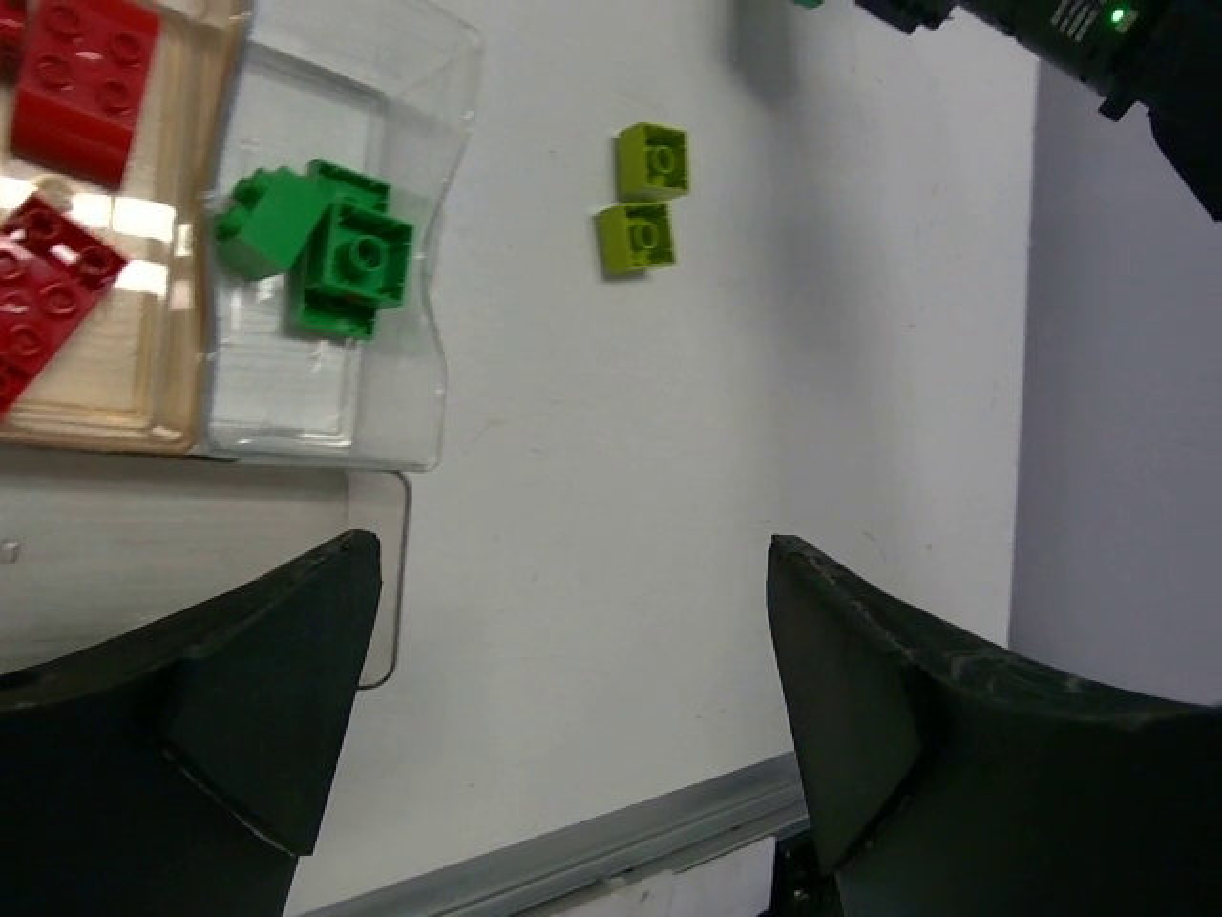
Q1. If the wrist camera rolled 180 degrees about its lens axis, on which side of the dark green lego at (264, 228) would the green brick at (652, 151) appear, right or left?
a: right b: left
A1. b

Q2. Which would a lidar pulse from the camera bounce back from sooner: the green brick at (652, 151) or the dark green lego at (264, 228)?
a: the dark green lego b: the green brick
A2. a

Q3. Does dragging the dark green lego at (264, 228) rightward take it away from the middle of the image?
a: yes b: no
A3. b

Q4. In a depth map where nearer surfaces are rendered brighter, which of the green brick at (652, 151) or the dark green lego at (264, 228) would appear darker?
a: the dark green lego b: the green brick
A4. b

